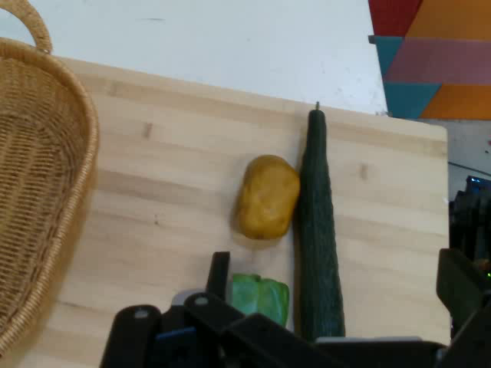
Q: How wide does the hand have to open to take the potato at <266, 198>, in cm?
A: 5.6 centimetres
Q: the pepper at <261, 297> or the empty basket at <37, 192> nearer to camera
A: the pepper
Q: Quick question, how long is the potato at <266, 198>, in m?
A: 0.088 metres
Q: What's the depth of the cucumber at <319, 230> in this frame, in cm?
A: 43.9 centimetres
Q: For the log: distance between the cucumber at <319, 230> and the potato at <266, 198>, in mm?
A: 59 millimetres
